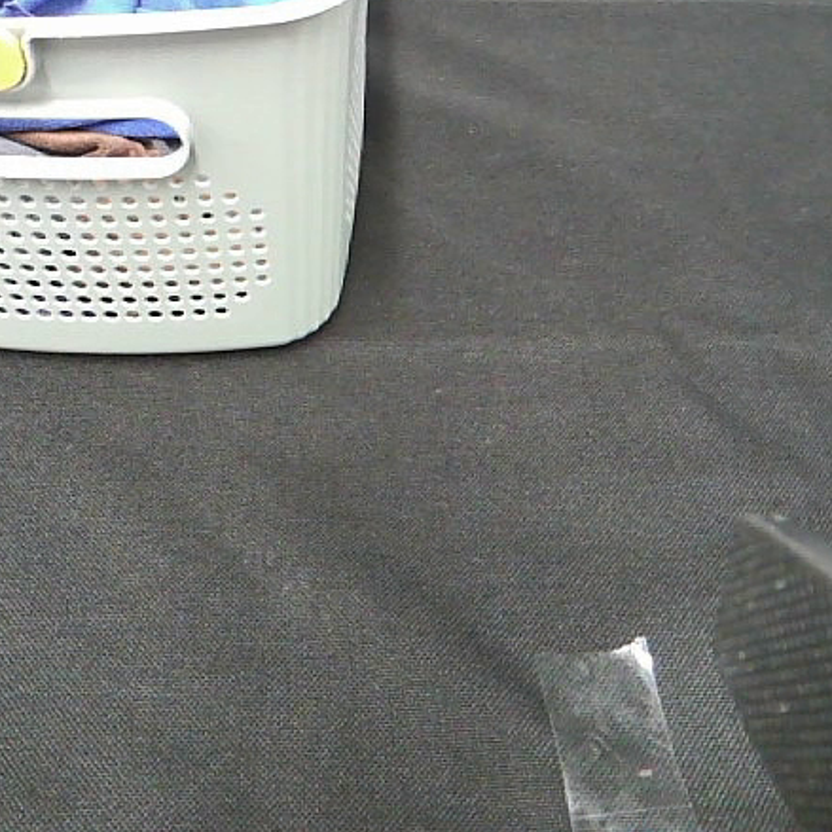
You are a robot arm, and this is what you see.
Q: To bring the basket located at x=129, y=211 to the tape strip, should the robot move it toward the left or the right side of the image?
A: Right
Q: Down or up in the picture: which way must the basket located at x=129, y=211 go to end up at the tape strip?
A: Down
